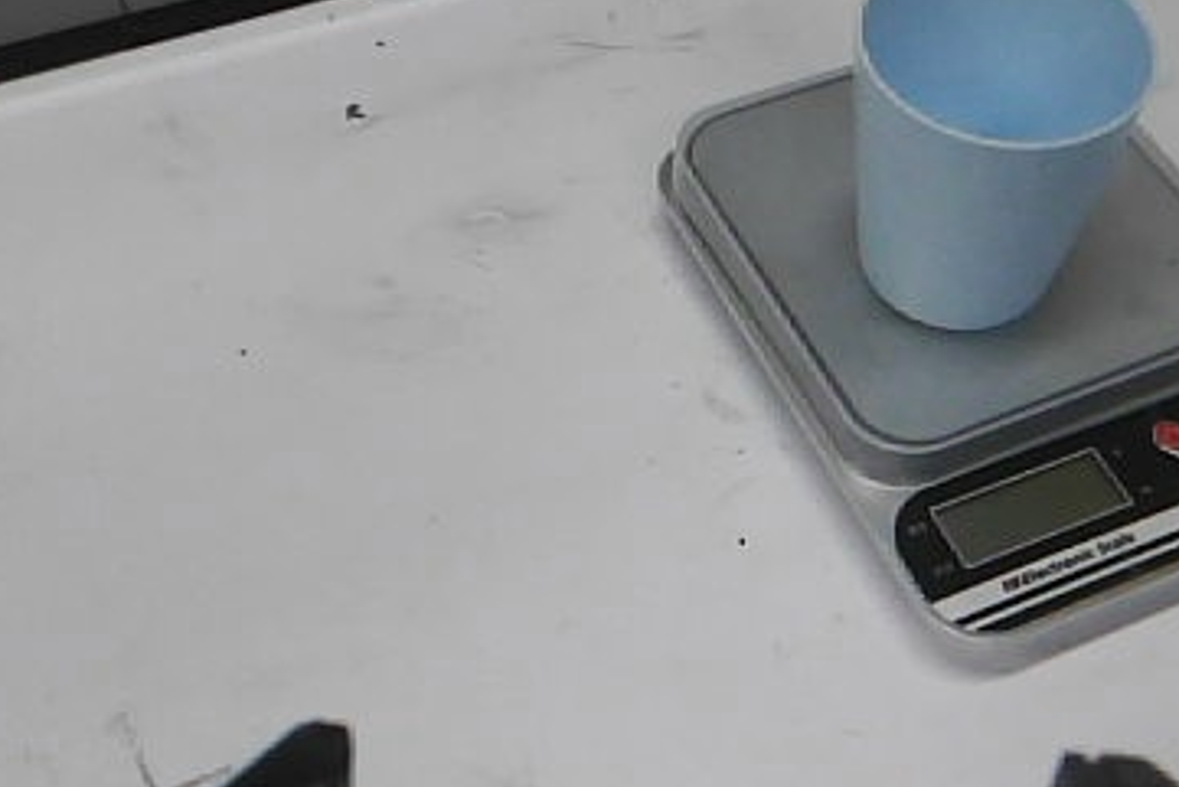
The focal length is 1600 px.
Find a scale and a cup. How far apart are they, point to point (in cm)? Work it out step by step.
Scale: pixel (1059, 471), depth ≈ 44.7 cm
Cup: pixel (1004, 63), depth ≈ 44.3 cm
Difference across the image ≈ 11.4 cm
Depth difference = 44.7 - 44.3 = 0.4 cm
Straight-line distance = sqrt(difference across the image^2 + depth difference^2) = sqrt(11.4^2 + 0.4^2) = 11.4 cm
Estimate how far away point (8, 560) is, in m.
0.438
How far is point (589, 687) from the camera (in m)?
0.424
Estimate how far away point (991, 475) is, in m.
0.444
